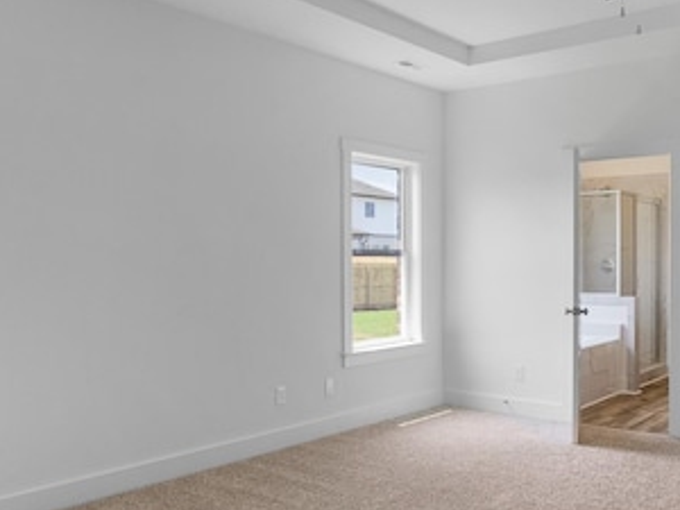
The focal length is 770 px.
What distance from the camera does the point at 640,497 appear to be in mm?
3981

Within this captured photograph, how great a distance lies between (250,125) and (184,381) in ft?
5.34

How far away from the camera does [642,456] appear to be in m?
4.79

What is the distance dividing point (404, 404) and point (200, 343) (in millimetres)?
2128

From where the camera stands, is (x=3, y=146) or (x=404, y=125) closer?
(x=3, y=146)

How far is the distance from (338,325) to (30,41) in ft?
9.04

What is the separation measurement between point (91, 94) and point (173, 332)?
1363mm

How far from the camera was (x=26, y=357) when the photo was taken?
12.0 ft

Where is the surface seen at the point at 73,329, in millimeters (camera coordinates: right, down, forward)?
(-1341, 377, 3849)

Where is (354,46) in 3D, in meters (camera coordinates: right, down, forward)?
(0.10, -1.38, 5.09)

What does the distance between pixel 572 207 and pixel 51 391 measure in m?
3.54

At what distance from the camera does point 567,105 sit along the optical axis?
579 centimetres

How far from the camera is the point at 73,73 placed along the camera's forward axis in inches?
151

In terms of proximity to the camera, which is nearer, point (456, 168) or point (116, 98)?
point (116, 98)

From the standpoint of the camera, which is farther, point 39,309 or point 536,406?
point 536,406

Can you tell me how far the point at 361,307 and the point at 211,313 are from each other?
1614 mm

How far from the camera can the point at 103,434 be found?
3981 mm

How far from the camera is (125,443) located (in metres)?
4.08

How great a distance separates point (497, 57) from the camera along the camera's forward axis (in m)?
5.48

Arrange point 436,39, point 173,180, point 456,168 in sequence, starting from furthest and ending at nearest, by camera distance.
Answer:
1. point 456,168
2. point 436,39
3. point 173,180

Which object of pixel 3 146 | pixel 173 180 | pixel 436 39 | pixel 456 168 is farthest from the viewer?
pixel 456 168

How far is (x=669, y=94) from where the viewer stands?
17.5ft

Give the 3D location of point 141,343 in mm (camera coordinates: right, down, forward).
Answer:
(-1081, 482, 4164)
